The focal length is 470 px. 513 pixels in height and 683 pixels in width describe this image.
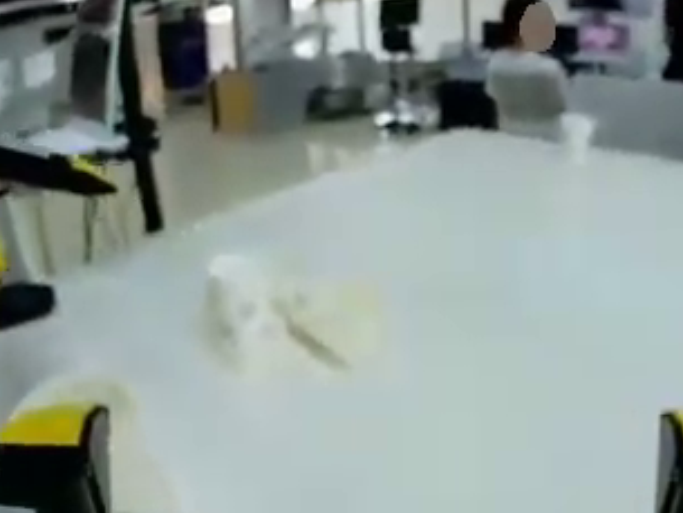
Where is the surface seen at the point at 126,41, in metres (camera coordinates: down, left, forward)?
(-0.323, 0.340, 0.626)

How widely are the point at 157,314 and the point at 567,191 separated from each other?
71.0cm

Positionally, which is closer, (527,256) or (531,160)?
(527,256)

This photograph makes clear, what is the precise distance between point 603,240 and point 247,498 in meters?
0.564

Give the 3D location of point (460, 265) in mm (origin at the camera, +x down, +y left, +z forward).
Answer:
(13, -148, 582)

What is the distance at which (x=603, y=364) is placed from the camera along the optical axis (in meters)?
0.380

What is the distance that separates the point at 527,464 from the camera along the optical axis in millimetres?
297

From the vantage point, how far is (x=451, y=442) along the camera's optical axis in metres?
0.328

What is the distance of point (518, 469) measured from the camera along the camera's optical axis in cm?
29.4

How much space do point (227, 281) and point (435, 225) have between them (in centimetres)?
41.9

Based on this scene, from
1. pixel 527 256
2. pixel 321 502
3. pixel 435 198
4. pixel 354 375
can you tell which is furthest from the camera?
pixel 435 198

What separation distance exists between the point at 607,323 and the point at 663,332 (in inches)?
2.49

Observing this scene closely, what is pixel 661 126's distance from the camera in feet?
3.153

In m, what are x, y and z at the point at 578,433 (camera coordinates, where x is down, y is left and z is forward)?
(0.141, -0.178, 0.313)

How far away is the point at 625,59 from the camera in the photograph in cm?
269.7

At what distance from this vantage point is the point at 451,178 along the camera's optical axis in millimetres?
914

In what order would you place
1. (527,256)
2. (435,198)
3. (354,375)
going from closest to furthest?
1. (354,375)
2. (527,256)
3. (435,198)

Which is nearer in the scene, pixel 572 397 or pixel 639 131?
pixel 572 397

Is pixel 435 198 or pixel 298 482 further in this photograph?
pixel 435 198

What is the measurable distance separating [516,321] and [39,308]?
0.542 metres

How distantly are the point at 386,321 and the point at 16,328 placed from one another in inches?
17.41

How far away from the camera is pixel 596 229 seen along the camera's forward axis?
63.5cm

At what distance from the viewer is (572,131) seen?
97.0cm
